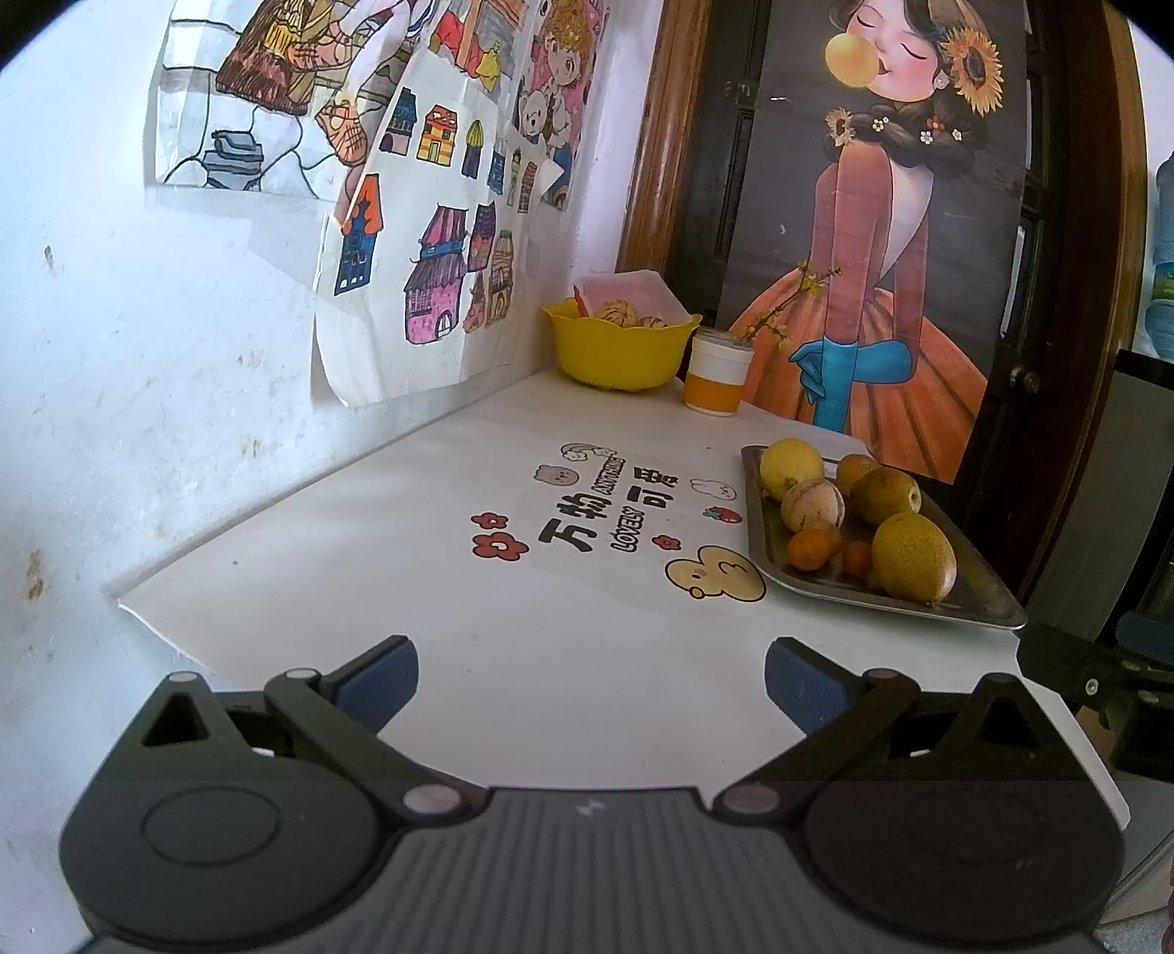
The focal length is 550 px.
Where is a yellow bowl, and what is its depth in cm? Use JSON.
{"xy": [609, 356], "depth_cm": 64.9}
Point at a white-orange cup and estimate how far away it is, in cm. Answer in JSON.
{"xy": [719, 365], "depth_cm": 66.0}
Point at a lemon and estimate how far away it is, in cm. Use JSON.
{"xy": [789, 461], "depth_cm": 41.6}
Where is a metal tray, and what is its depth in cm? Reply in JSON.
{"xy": [980, 597], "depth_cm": 31.5}
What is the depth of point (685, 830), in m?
0.053
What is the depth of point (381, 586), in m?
0.236
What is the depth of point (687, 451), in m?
0.521
